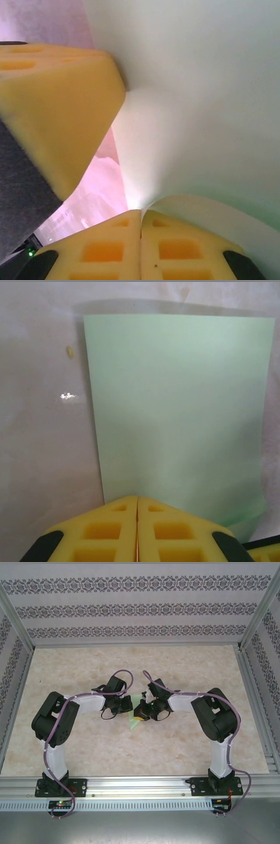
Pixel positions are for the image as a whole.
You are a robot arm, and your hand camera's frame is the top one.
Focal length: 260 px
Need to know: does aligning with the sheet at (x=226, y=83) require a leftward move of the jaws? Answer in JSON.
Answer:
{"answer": false}
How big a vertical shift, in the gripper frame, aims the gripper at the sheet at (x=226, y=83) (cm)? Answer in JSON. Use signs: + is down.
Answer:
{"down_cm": -5.6}
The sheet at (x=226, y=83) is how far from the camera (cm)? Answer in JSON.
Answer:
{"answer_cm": 5.8}
